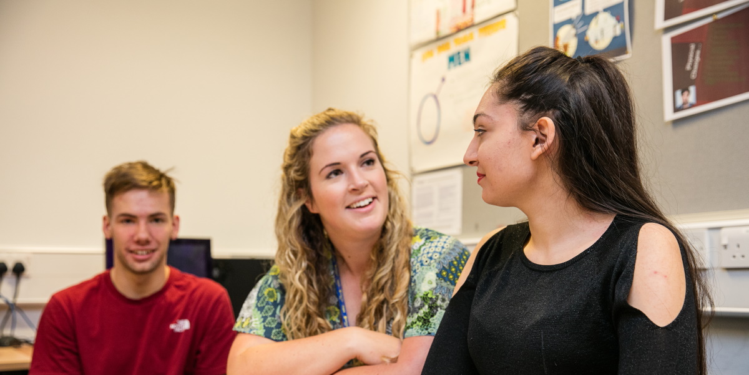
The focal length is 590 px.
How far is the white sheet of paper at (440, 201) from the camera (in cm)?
266.6
